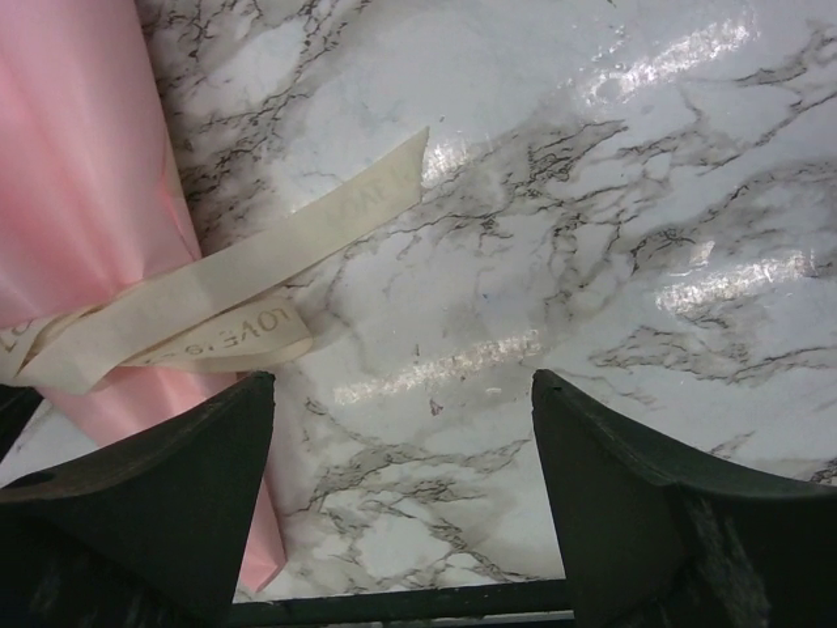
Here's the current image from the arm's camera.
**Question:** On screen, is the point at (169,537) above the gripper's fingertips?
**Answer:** No

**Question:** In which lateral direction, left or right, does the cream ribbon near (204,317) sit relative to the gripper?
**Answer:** Left

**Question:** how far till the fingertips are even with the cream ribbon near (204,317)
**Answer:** ~6.4 centimetres

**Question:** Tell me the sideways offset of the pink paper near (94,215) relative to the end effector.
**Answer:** 13.3 centimetres left

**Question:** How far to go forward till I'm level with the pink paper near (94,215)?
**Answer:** ~9.3 centimetres

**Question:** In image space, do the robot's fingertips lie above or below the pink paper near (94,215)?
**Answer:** Below

